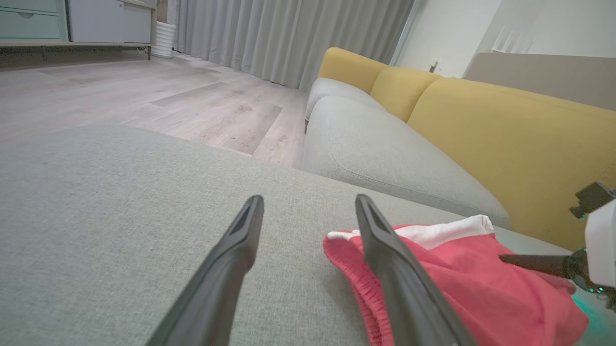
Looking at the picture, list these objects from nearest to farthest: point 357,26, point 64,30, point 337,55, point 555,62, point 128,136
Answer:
point 128,136 → point 555,62 → point 64,30 → point 337,55 → point 357,26

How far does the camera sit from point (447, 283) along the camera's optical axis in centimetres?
18.4

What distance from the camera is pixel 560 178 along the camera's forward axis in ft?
1.911

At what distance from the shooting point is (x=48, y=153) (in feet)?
0.835

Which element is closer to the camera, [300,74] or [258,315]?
[258,315]

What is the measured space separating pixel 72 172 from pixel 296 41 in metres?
3.570

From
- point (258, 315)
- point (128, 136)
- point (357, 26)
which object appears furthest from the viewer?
point (357, 26)

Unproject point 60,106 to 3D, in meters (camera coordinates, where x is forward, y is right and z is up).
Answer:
(1.063, -1.184, 0.374)

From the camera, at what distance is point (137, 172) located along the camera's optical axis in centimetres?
26.2

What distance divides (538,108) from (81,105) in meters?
1.925

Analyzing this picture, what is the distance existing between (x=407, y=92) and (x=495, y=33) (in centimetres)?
64.9

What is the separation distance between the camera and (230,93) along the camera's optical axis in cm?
216.0

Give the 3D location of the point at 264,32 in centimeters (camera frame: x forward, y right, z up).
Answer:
(315.7, -59.1, 207.5)

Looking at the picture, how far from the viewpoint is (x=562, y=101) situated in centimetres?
67.3

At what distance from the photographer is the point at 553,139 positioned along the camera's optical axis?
2.049 ft

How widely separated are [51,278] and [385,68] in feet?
9.072

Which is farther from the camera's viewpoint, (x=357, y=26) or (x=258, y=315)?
(x=357, y=26)

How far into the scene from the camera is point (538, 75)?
105.1 cm

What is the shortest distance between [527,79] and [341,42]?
8.612 ft

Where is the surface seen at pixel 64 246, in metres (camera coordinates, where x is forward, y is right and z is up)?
(0.164, -0.179, -0.046)

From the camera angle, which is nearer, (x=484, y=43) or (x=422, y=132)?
(x=422, y=132)

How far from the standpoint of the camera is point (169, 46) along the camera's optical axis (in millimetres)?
2660

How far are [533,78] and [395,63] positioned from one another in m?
2.203
